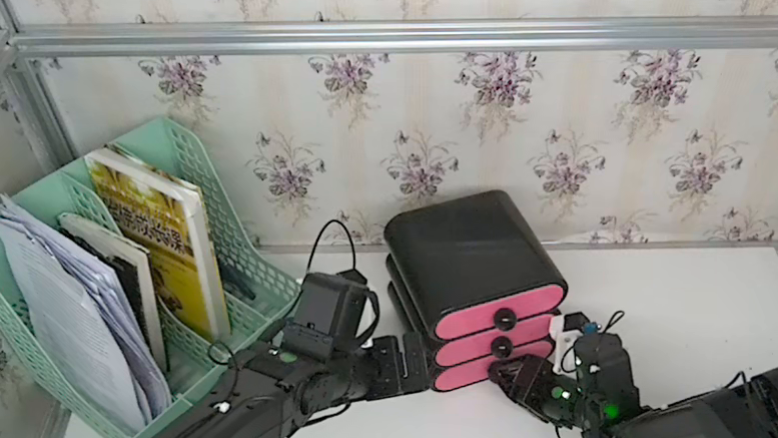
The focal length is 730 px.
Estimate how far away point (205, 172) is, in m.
1.034
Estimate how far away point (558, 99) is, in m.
1.076
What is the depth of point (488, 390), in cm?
104.3
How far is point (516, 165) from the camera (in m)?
1.158
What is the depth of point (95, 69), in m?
1.016
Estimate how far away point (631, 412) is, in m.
0.858
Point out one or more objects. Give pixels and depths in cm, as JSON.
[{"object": "black drawer cabinet", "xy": [446, 254], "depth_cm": 99.8}, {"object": "white paper stack", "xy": [67, 296], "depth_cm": 85.1}]
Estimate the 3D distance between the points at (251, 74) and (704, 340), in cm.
77.1
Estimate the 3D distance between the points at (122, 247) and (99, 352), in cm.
14.6
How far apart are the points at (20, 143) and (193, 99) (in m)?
0.247
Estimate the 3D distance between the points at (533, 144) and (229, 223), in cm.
47.6
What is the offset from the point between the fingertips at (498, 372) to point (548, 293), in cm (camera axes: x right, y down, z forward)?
5.9, -10.9, -7.7
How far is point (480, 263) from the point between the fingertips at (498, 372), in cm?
15.8
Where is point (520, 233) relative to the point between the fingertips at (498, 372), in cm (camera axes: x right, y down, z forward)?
2.8, -19.3, -2.4
